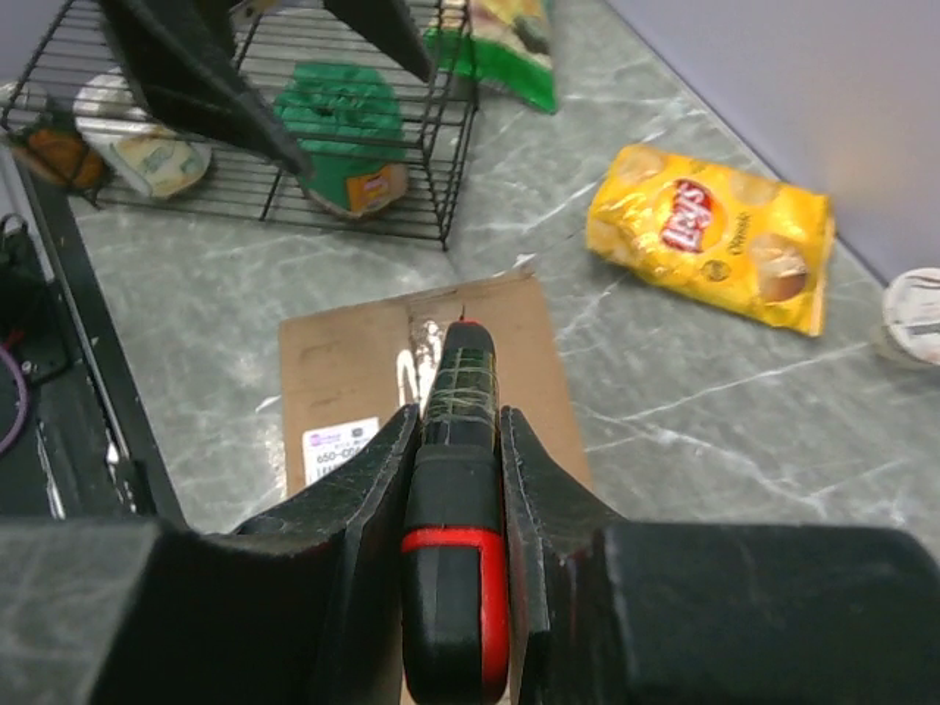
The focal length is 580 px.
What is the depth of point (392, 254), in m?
0.631
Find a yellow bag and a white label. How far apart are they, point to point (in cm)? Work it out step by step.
Yellow bag: pixel (739, 241), depth: about 58.1 cm
White label: pixel (331, 447), depth: about 36.7 cm
Offset in the image plane: about 39.6 cm
Depth offset = 58.1 - 36.7 = 21.4 cm
Distance = sqrt(offset in the image plane^2 + depth offset^2) = sqrt(39.6^2 + 21.4^2) = 45.0 cm
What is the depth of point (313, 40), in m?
0.762
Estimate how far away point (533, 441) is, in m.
0.120
